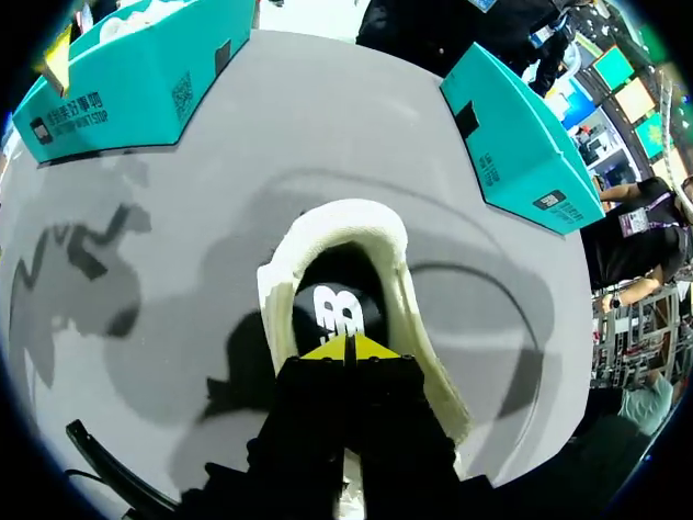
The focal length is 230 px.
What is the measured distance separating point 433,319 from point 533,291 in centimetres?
22.7

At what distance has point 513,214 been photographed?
0.313 m

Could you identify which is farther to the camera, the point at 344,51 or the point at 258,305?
the point at 344,51

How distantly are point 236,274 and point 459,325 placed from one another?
224mm

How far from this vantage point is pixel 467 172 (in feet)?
0.965

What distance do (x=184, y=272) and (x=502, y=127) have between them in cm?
41.2

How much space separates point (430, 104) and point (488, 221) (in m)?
0.227

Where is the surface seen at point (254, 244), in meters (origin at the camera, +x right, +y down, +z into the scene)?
(-0.076, -0.013, 0.181)

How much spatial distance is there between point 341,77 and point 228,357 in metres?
0.380

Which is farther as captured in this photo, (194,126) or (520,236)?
(520,236)

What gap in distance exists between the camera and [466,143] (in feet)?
1.024

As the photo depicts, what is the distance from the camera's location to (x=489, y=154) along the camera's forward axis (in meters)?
0.267

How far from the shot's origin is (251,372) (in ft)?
0.511

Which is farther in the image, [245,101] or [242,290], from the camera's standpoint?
[245,101]

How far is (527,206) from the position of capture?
0.283m

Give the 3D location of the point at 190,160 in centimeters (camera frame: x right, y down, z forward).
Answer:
(-15.6, -9.6, 17.7)

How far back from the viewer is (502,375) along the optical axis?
8.89 inches

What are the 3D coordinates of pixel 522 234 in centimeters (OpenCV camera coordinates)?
(29.6, -4.0, 30.8)

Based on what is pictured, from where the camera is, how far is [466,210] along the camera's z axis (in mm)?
270

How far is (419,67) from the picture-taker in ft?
1.205

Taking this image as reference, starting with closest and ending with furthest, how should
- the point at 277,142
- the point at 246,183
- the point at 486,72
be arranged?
1. the point at 246,183
2. the point at 277,142
3. the point at 486,72

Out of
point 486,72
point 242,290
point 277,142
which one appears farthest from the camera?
point 486,72

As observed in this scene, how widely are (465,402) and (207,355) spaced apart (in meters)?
0.262
